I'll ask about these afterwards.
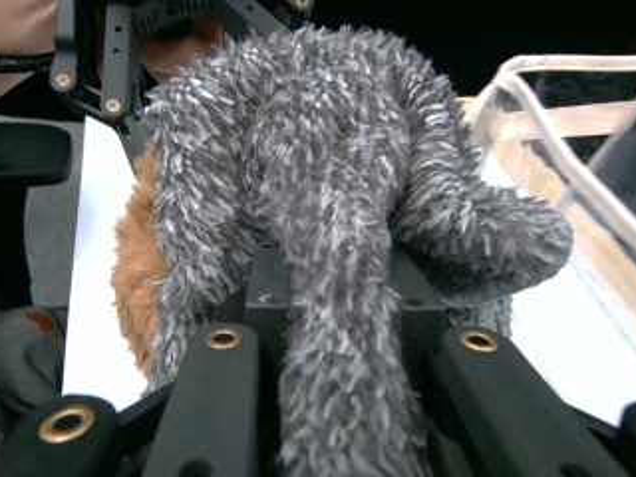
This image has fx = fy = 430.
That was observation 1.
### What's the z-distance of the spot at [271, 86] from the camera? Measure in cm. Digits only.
10.0

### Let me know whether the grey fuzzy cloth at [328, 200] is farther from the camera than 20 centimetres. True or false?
False

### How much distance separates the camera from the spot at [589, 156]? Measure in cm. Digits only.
43.5

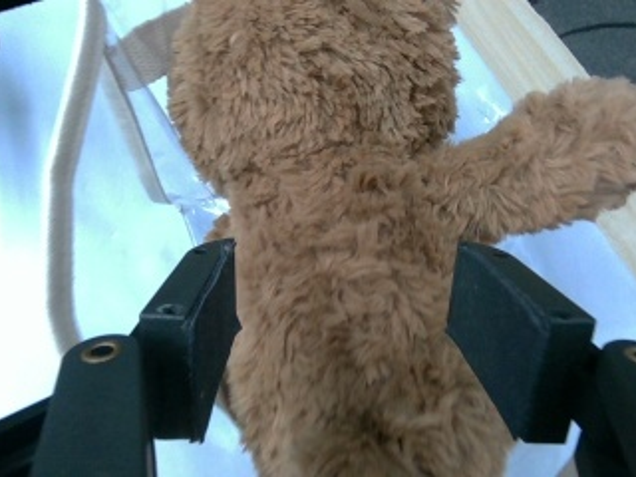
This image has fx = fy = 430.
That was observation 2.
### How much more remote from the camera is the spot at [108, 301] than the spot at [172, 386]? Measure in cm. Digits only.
25.3

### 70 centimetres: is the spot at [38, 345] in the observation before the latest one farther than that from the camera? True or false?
False

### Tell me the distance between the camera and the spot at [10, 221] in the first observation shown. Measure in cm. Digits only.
47.6

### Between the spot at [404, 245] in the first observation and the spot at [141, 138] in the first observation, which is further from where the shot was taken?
spot at [141, 138] in the first observation

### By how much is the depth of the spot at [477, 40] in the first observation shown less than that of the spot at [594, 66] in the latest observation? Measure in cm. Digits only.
46.5

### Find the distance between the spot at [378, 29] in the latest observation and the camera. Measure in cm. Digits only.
17.4

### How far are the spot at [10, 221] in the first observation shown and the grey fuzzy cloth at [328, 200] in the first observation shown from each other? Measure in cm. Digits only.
53.4

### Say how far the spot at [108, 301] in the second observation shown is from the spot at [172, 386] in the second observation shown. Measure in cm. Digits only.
28.8

